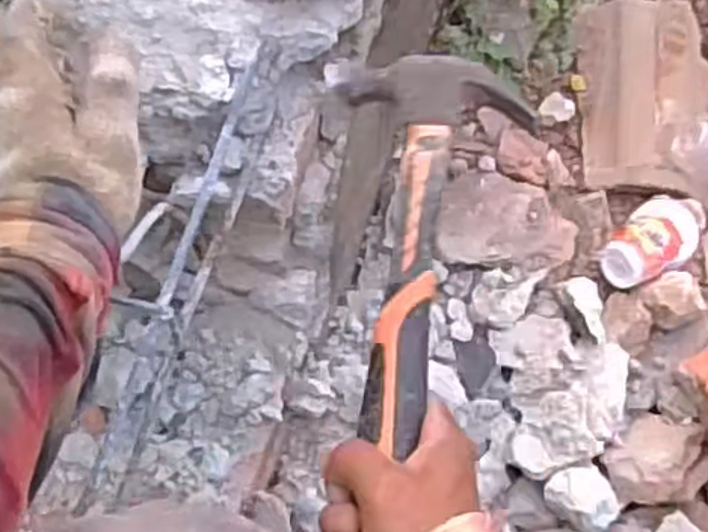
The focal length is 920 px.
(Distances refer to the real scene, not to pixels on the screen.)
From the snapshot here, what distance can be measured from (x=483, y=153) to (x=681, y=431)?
312 millimetres

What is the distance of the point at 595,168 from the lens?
86.3 centimetres

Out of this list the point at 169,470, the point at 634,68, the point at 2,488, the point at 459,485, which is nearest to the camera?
the point at 2,488

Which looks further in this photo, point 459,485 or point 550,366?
point 550,366

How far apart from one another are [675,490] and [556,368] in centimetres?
13.8

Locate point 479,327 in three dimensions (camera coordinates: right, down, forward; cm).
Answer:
(10.7, 5.2, 77.7)

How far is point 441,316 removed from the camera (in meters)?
0.792

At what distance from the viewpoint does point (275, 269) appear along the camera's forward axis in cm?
66.1

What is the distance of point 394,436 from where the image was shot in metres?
0.452

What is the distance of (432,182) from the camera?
0.503 meters

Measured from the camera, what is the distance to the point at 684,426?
2.466 feet

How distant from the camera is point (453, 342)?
0.776m

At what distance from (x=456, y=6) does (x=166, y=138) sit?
0.430m

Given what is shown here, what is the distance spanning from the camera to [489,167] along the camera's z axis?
86.6 cm

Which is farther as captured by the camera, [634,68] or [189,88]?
[634,68]

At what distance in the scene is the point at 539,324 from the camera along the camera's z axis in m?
0.772

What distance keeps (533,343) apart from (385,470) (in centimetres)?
37.1

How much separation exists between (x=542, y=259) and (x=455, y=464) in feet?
1.321

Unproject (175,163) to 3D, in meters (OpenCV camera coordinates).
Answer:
(-0.109, -0.063, 0.581)

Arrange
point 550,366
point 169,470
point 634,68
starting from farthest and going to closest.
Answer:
point 634,68
point 550,366
point 169,470

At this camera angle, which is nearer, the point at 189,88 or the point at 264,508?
the point at 189,88

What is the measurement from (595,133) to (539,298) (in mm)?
186

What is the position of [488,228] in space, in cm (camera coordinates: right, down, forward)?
(12.2, -3.3, 82.2)
